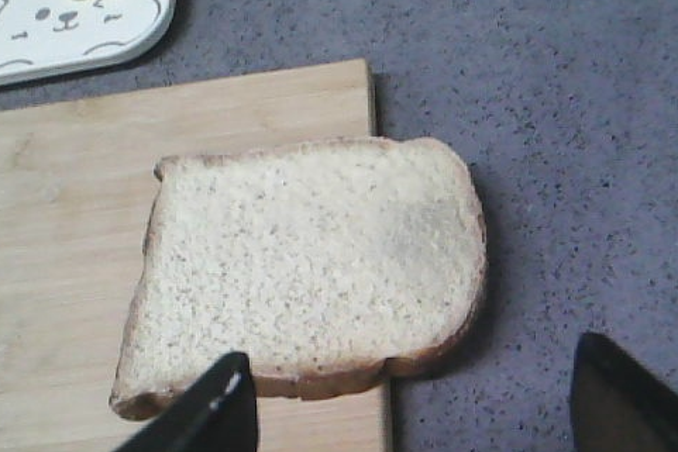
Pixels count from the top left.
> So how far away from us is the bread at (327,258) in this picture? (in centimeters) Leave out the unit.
26.9
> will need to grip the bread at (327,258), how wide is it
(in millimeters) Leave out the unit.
136
